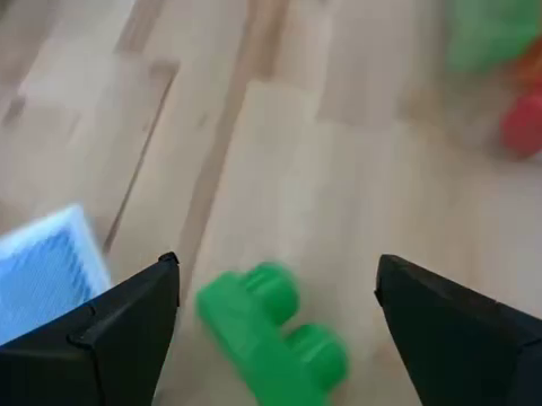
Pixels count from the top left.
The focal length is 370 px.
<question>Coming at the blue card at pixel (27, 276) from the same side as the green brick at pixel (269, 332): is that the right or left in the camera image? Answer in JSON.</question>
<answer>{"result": "right"}</answer>
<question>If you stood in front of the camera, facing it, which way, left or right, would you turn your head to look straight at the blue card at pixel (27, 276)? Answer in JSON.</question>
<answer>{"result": "right"}</answer>
